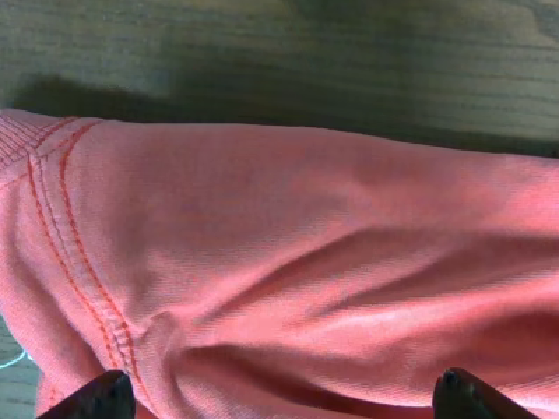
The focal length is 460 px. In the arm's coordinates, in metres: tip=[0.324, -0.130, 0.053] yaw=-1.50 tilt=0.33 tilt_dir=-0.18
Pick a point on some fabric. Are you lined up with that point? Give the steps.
Fabric: at (280, 267)
Where the gripper would land: (269, 320)
Error right in the image ~ 0.003 m
Error up in the image ~ 0.017 m
Image right, in the arm's axes = (cos(yaw), sin(yaw)) = (cos(-1.50), sin(-1.50)) = (0.071, -0.997)
Image up, in the arm's axes = (-sin(yaw), cos(yaw)) = (0.997, 0.071)
Move = error right * image right + error up * image up = 0.003 * (0.071, -0.997) + 0.017 * (0.997, 0.071) = (0.017, -0.002) m
Goal = tip + move = (0.324, -0.130) + (0.017, -0.002) = (0.341, -0.132) m
Length of the move = sqrt(0.017**2 + (-0.002)**2) = 0.017 m
Lined up (within 0.02 m)? 0.017 < 0.02, so yes
